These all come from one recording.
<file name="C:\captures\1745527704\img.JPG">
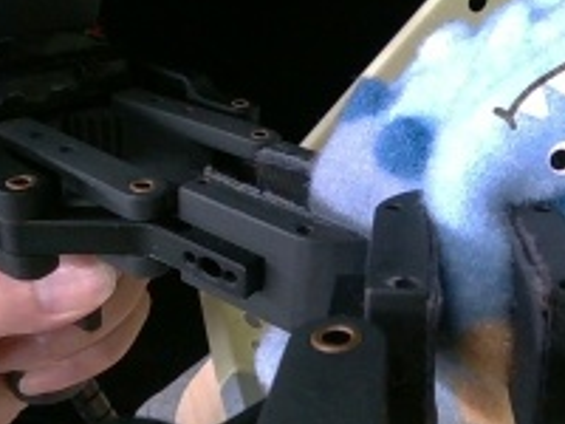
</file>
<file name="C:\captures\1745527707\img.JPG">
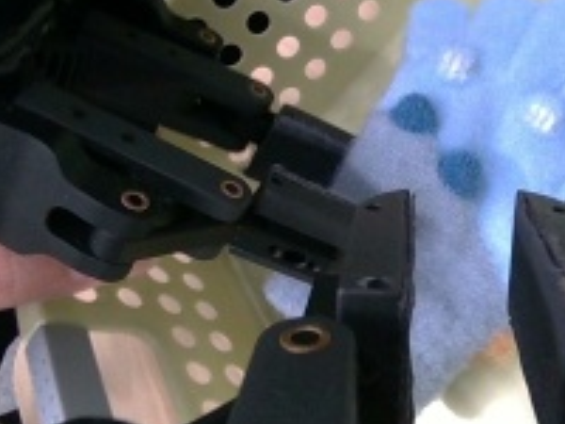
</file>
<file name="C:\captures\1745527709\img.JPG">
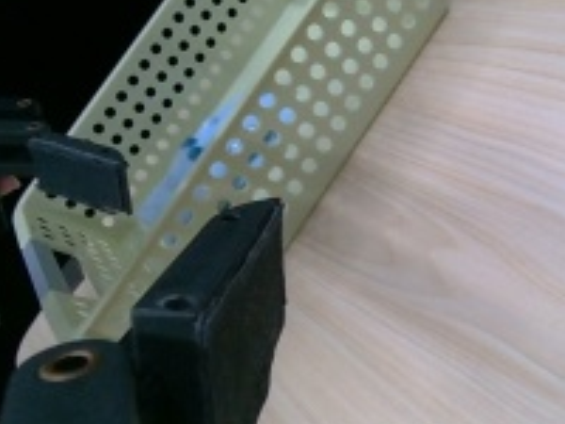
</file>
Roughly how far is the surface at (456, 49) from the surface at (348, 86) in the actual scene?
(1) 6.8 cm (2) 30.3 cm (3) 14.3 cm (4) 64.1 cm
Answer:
(1) 6.8 cm
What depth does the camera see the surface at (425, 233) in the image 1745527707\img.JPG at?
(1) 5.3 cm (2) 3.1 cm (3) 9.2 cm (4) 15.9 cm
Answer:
(4) 15.9 cm
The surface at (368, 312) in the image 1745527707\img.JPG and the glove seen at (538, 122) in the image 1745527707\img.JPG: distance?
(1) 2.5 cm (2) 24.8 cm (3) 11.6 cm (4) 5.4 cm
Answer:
(3) 11.6 cm
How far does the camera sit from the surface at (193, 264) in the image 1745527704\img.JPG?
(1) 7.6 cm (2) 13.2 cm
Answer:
(2) 13.2 cm
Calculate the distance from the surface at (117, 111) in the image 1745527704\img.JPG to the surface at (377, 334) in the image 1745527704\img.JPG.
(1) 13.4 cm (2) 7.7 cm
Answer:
(1) 13.4 cm
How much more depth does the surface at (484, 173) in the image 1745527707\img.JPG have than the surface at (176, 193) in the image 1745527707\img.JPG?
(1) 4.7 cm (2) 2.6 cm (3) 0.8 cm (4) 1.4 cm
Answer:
(2) 2.6 cm
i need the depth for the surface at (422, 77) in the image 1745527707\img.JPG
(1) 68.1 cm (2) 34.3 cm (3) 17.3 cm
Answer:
(3) 17.3 cm
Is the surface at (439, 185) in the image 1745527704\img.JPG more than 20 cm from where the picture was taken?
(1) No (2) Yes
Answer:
(1) No
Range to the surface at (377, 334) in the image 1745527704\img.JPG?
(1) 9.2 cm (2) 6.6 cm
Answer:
(2) 6.6 cm
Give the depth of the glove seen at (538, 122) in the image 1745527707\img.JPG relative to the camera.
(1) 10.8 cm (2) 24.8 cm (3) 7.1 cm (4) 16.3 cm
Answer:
(4) 16.3 cm
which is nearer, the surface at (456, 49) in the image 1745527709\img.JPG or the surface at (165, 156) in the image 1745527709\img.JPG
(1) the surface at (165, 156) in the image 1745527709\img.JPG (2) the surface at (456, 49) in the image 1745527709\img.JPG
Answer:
(2) the surface at (456, 49) in the image 1745527709\img.JPG
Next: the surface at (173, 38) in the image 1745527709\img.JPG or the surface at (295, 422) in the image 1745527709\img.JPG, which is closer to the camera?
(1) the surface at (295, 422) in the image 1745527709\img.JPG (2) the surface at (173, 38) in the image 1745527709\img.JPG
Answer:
(1) the surface at (295, 422) in the image 1745527709\img.JPG
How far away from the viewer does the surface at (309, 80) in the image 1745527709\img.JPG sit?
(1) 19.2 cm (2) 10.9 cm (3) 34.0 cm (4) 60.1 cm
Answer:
(3) 34.0 cm
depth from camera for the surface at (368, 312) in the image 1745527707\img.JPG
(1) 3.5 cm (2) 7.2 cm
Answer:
(2) 7.2 cm
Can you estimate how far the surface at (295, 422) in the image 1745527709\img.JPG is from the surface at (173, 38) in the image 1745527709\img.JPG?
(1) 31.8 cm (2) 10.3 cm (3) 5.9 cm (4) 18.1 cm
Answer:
(1) 31.8 cm
